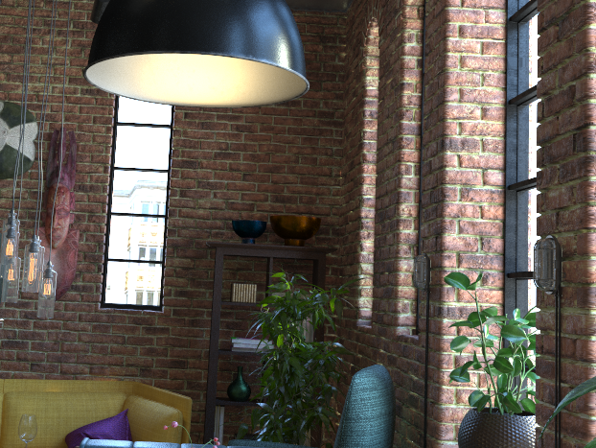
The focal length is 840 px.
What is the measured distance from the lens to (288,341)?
4365 millimetres

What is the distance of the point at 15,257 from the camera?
150 inches

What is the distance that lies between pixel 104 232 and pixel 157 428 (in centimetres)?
140

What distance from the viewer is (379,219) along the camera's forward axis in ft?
14.7

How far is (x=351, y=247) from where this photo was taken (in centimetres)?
524

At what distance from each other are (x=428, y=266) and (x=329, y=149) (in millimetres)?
2355

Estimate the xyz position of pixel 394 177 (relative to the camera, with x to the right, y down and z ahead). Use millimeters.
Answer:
(473, -230, 4241)

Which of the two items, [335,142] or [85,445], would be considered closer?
[85,445]

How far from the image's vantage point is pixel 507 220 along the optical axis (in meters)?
3.40

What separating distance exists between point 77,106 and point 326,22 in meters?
1.80

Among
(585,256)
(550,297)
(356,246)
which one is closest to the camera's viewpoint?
(585,256)

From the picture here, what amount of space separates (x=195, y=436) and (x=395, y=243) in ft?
7.13

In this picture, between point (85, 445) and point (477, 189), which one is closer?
point (85, 445)

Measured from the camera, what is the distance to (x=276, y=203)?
5.67m

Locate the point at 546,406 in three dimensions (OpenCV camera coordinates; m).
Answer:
(0.66, 0.49, 2.38)

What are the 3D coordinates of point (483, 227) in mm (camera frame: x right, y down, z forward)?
(722, 12, 3401)

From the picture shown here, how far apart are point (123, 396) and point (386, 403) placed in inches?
93.3

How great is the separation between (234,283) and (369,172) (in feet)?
3.55

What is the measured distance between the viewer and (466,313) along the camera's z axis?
3.37 metres

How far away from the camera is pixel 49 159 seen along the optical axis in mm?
5419

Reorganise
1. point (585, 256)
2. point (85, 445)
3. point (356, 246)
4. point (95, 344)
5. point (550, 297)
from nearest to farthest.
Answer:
point (585, 256) → point (550, 297) → point (85, 445) → point (356, 246) → point (95, 344)

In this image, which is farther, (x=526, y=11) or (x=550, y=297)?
(x=526, y=11)

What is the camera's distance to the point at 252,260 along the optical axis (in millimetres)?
5612
